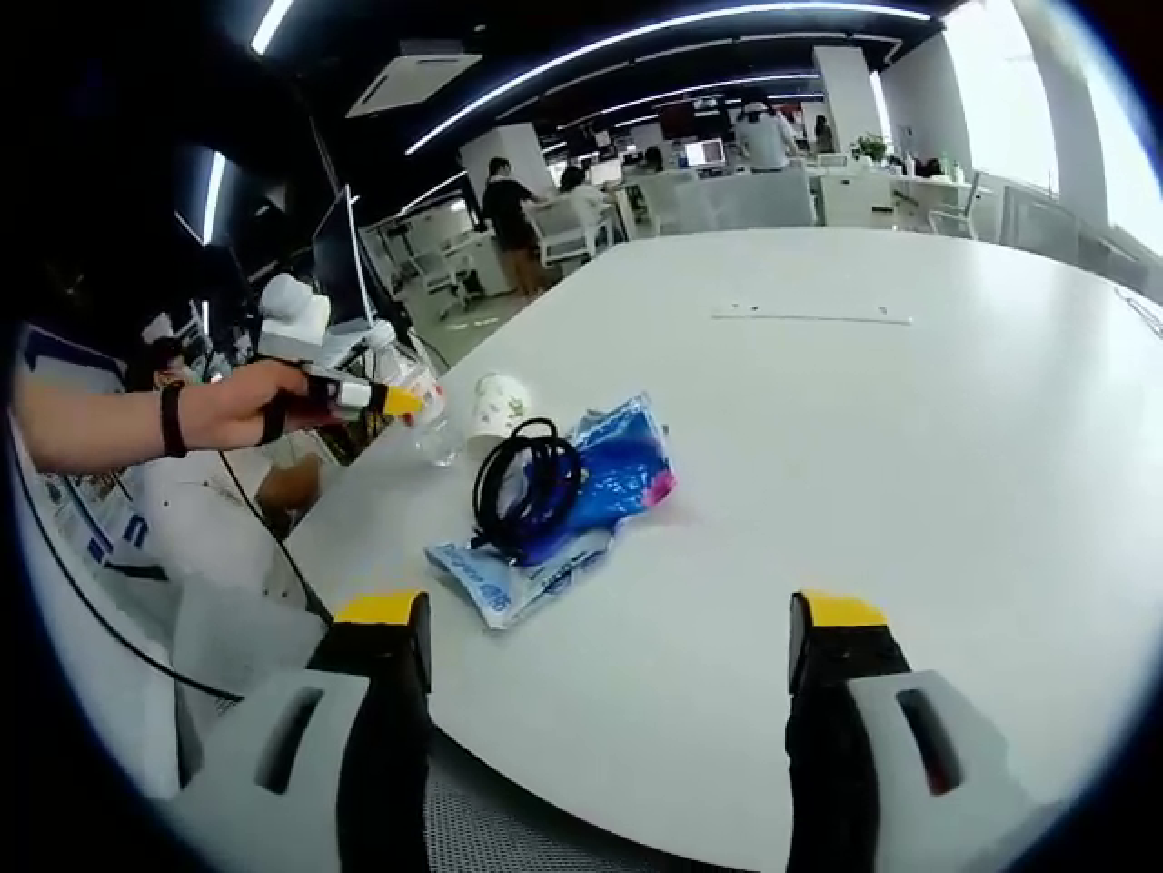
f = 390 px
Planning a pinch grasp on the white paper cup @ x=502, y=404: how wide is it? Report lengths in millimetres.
51 millimetres
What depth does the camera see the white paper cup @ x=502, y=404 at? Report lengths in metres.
0.382 metres
